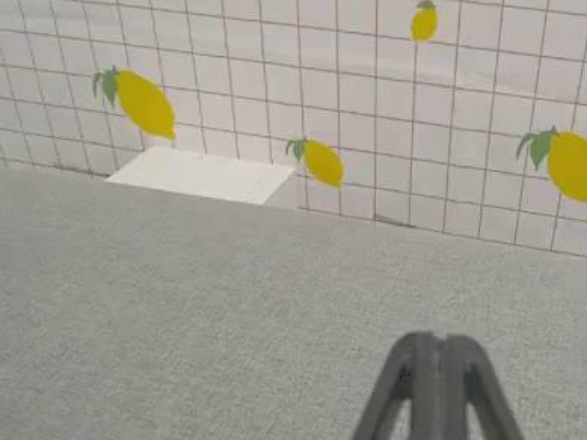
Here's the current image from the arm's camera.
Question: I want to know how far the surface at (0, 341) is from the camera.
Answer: approximately 0.356 meters

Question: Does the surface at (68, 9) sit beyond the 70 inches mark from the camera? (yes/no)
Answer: no

